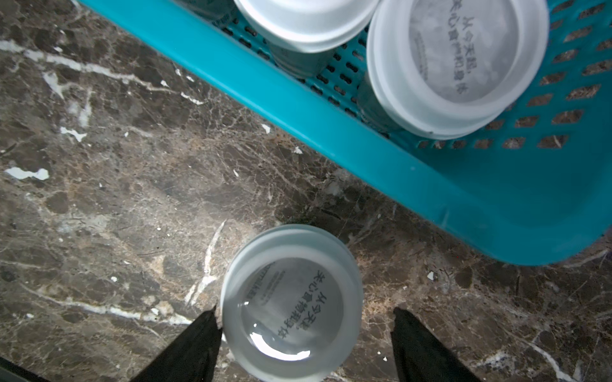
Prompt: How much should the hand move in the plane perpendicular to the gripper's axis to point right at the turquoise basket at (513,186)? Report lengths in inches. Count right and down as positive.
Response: (3.3, -2.1)

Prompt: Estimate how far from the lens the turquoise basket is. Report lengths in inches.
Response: 3.4

